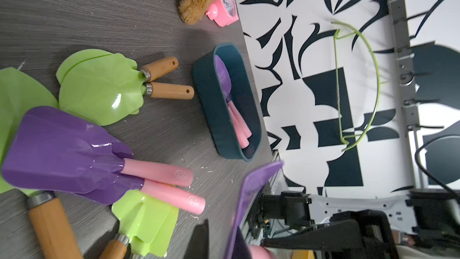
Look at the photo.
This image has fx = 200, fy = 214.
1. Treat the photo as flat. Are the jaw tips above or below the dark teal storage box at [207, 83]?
Below.
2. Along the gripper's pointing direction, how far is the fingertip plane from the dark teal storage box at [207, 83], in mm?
316mm.
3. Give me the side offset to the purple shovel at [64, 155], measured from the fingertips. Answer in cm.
Left 13.6cm.
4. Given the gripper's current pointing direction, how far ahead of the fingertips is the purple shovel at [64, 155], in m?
0.088m.
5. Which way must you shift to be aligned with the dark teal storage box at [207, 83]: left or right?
Left.
